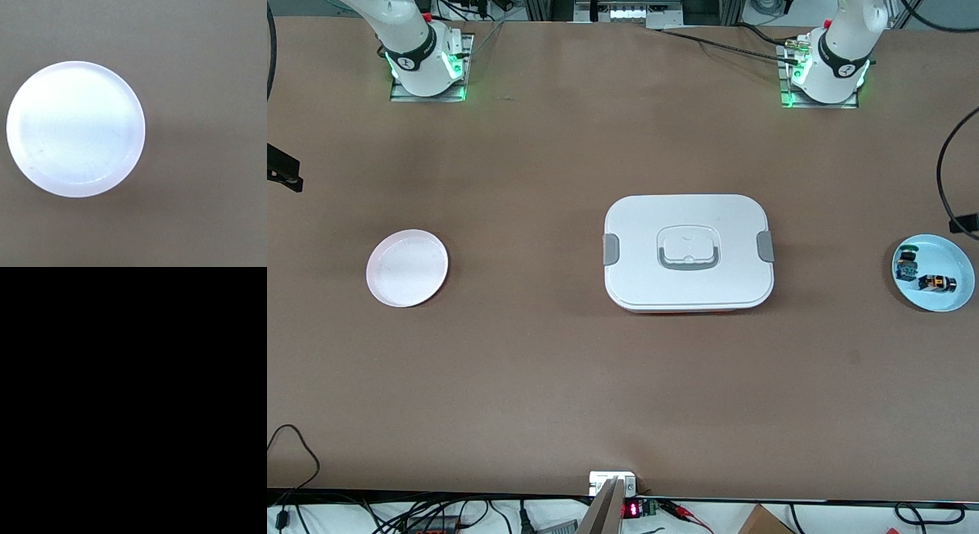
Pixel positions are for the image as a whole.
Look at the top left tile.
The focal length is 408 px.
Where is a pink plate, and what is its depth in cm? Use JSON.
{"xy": [77, 128], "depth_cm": 55.7}
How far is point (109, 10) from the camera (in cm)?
52.9
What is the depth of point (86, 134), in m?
0.56
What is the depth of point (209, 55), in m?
0.54
